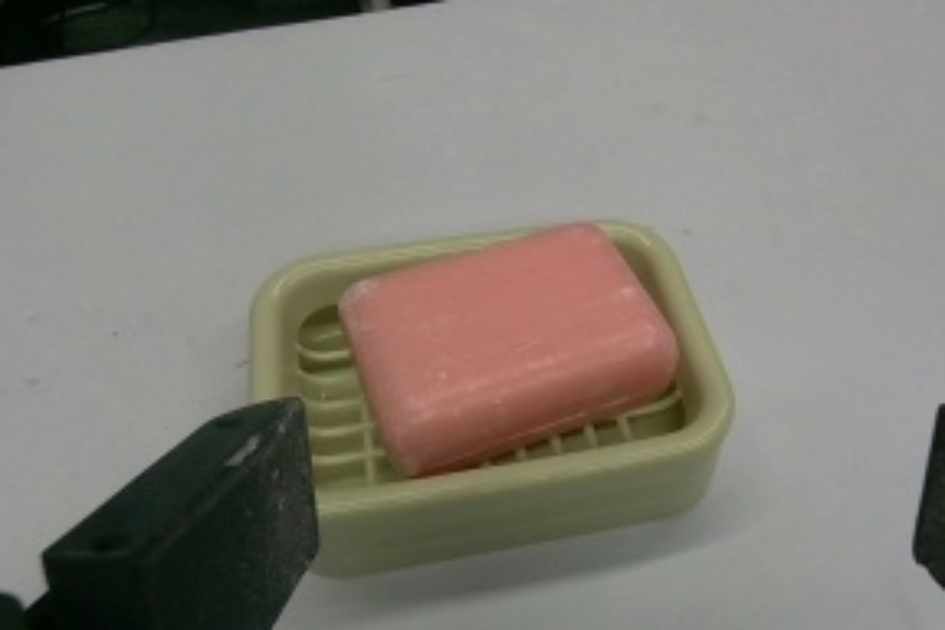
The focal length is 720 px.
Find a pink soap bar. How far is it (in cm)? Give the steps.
Pixel: (513, 336)
Endpoints: (367, 388), (648, 299)
Size in pixels = sqrt((648 - 367)^2 + (388 - 299)^2) = 295 px
Real size: about 7.3 cm
Depth = focal length * real size / size in pixels = 720 * 7.3 / 295 = 17.8 cm
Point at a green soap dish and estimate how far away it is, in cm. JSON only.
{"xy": [615, 474], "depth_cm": 17.3}
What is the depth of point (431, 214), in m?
0.260
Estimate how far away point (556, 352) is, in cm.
17.3
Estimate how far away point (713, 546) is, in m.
0.195
